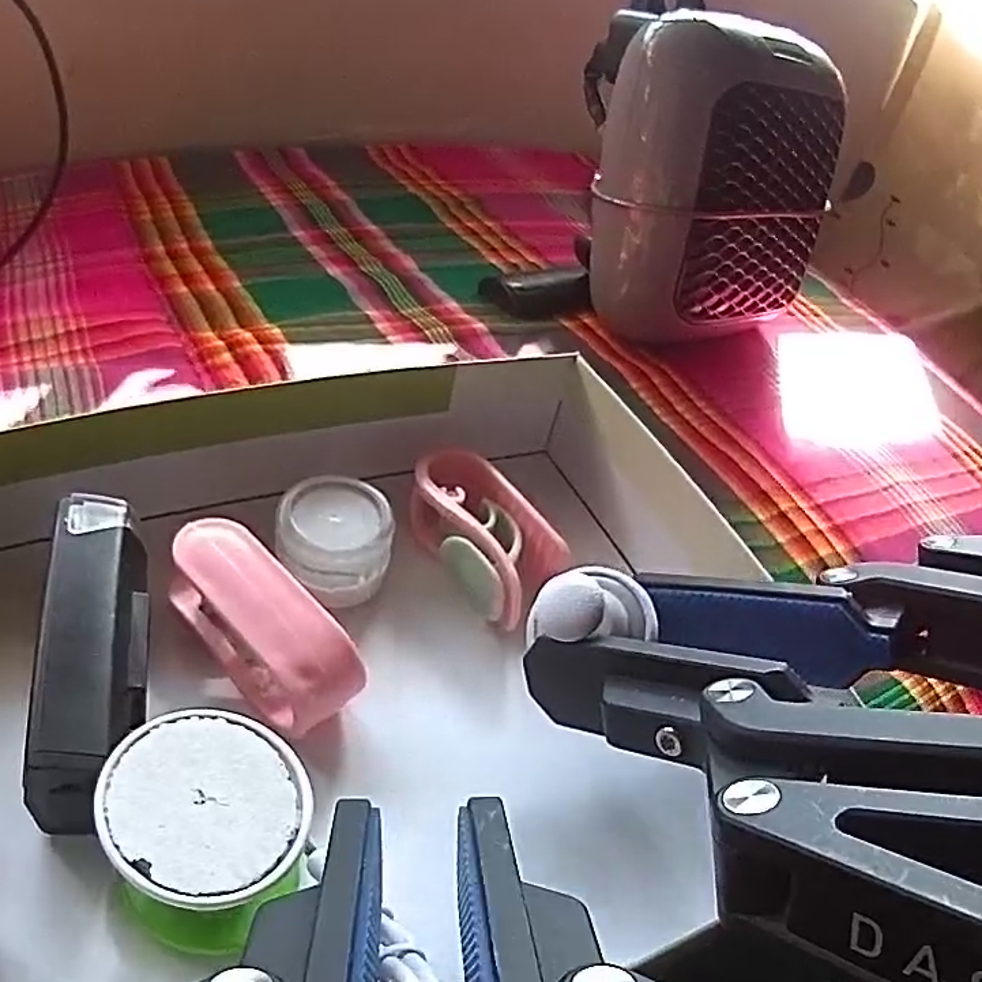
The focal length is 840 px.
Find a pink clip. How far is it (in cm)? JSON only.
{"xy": [266, 624], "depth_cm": 15.8}
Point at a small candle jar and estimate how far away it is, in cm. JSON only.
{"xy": [337, 535], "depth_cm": 18.4}
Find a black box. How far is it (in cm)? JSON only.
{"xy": [89, 678], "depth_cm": 14.1}
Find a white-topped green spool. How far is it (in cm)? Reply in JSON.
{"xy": [203, 808], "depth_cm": 12.3}
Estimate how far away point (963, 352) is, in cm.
60.4
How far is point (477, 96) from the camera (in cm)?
44.0
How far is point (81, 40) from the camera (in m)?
0.331
